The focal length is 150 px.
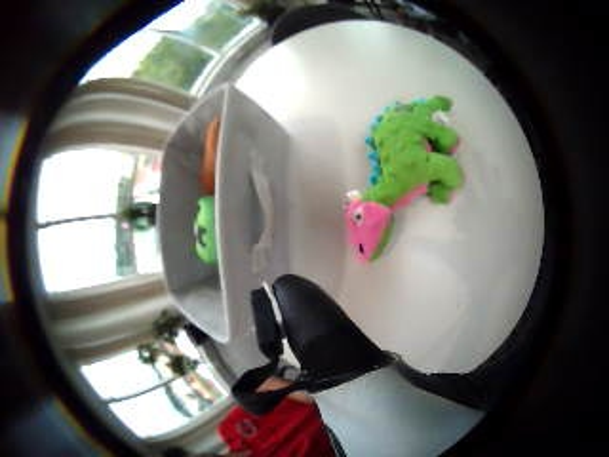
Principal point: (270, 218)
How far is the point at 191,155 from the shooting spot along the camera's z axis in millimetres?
354

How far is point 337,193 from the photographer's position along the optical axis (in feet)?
0.79

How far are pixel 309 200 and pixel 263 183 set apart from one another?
0.10 meters

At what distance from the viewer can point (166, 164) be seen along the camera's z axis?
31.1 cm

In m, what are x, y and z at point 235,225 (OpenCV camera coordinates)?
(-0.044, 0.009, 0.180)

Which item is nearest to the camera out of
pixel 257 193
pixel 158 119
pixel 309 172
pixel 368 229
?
pixel 368 229

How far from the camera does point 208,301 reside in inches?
10.10

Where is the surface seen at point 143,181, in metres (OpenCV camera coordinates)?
(-2.096, -0.610, 1.914)

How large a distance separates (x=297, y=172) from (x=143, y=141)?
2.61 meters

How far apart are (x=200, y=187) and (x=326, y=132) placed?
336 mm

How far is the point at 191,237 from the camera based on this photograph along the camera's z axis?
0.35m

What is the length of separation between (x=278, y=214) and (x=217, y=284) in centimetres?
23.0

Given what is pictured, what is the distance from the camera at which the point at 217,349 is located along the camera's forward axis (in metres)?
1.53

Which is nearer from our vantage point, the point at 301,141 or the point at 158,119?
the point at 301,141

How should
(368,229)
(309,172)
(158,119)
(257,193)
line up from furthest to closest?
1. (158,119)
2. (309,172)
3. (257,193)
4. (368,229)

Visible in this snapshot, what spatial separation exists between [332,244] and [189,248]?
1.086ft

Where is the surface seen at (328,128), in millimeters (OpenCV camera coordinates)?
(112, -176, 248)

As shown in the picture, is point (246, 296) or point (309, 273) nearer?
point (246, 296)

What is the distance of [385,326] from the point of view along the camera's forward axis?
6.80 inches

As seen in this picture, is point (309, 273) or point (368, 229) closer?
point (368, 229)

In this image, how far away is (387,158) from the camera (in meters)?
0.15

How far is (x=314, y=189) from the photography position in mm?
265

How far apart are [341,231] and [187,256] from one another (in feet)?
1.16
